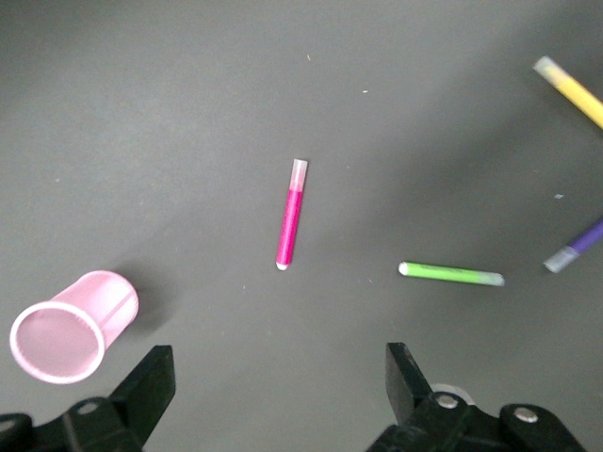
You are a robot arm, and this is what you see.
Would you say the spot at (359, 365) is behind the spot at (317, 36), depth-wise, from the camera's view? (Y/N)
Y
